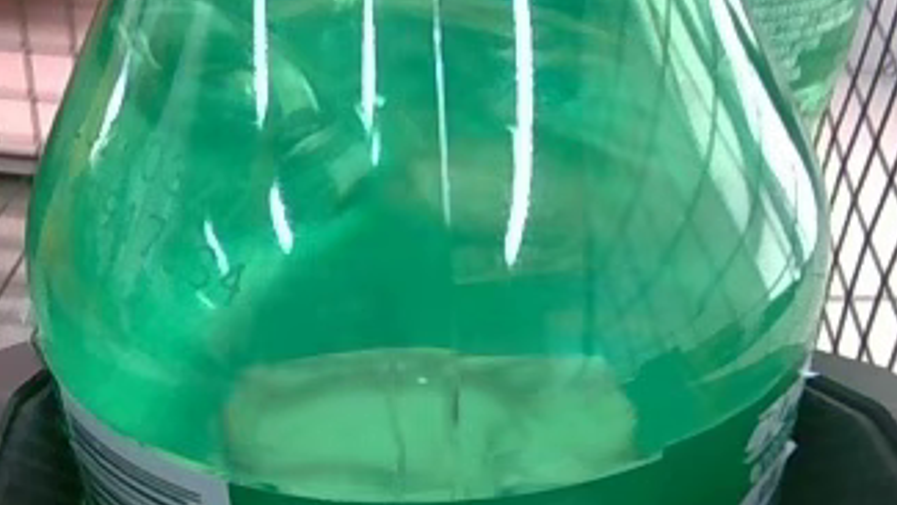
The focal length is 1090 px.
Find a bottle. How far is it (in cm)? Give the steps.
Location: (542, 459)
Edge pixels: (37, 309), (818, 309)
Size in pixels = 818 - 37 = 781 px
Physical size ≈ 5.1 cm
Depth = focal length * physical size / size in pixels = 1090 * 5.1 / 781 = 7.1 cm
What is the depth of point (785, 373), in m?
0.069
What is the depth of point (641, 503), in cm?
6.7
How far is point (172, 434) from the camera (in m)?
0.068
